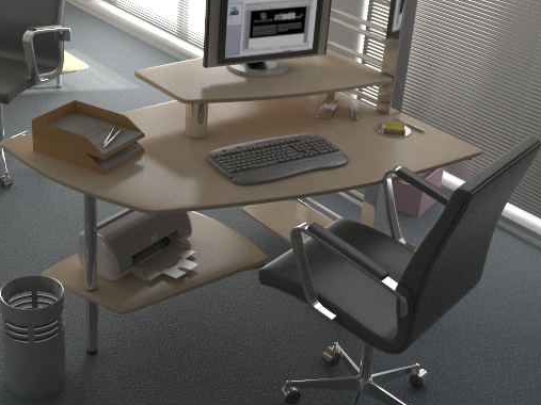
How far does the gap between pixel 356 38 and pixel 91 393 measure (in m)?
2.59

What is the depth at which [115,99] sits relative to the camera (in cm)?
558

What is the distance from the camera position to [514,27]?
14.1ft

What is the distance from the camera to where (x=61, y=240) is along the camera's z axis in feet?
13.5

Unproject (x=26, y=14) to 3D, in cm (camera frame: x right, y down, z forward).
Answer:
(-118, -91, 452)

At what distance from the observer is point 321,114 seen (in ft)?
12.1

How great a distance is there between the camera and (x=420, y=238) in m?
4.38

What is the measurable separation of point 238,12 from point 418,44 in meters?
1.58

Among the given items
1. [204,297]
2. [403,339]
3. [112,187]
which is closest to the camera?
[403,339]

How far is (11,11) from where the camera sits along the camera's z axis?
4.53 meters

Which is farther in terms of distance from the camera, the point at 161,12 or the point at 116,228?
the point at 161,12

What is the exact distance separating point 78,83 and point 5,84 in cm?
156

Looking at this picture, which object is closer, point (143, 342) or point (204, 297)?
point (143, 342)

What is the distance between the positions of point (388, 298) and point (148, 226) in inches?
38.1

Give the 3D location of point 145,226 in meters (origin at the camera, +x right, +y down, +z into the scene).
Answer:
(-0.46, 0.09, 3.45)

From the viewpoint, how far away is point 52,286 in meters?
3.20

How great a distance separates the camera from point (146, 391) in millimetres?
3275

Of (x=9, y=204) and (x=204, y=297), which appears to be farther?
(x=9, y=204)

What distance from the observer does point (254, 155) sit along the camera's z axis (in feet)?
10.7

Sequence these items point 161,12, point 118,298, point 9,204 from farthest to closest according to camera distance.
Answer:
point 161,12
point 9,204
point 118,298

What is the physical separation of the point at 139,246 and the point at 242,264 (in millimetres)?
397

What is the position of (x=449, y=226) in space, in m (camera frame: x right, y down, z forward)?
(0.48, 0.06, 2.54)

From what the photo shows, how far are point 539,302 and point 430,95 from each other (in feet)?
4.21
